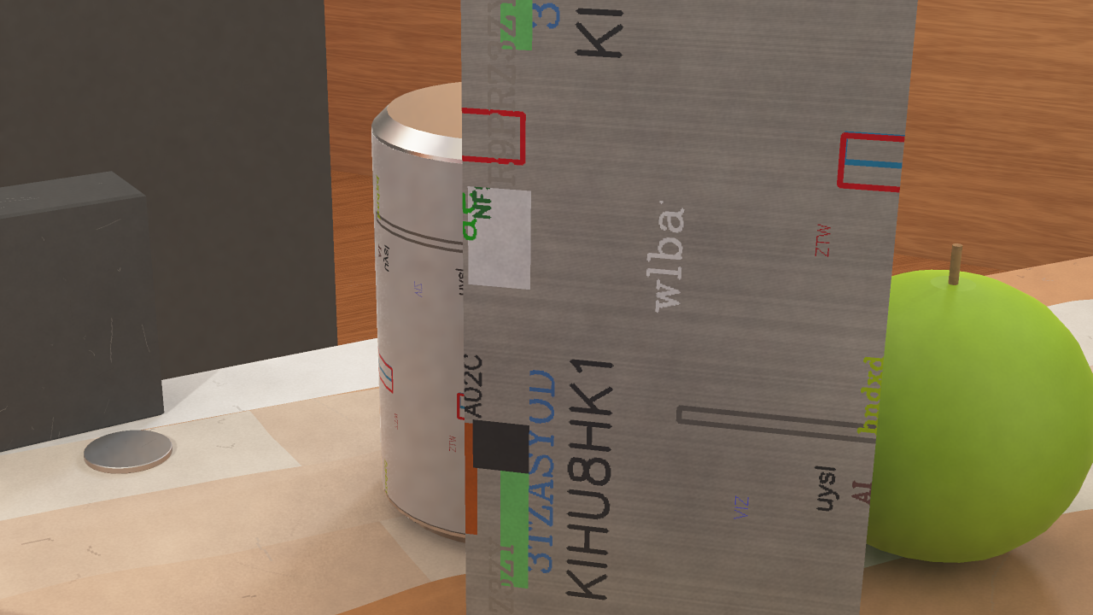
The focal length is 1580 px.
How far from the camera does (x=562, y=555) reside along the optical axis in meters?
0.355

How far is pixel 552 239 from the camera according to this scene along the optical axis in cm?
32.8

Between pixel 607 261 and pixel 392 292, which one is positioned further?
pixel 392 292

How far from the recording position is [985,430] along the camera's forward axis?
37.1 cm

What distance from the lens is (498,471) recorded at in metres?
0.351

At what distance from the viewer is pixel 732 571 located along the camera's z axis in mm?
347

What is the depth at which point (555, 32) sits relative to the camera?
12.31 inches

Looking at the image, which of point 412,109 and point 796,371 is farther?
point 412,109

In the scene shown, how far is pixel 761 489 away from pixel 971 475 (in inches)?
2.54

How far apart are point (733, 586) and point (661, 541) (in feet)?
0.062

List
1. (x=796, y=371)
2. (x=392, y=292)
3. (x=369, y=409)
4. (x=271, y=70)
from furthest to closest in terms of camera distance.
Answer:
(x=271, y=70) → (x=369, y=409) → (x=392, y=292) → (x=796, y=371)

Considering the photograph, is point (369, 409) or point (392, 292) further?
point (369, 409)

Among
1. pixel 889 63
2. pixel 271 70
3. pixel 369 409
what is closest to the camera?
pixel 889 63

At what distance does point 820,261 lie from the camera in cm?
31.7

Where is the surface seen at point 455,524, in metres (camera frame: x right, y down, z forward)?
(-0.024, 0.056, 0.411)

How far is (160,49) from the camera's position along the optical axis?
0.810 m

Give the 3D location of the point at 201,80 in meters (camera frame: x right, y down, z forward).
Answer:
(-0.181, -0.119, 0.826)

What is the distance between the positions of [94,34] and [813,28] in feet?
1.865

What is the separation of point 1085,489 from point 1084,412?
0.075 meters

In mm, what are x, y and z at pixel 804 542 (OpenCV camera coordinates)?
(56, 51, 340)

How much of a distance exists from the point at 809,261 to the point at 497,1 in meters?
0.081

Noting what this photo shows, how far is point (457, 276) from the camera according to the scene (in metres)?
0.386

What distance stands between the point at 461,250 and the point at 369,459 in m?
0.103
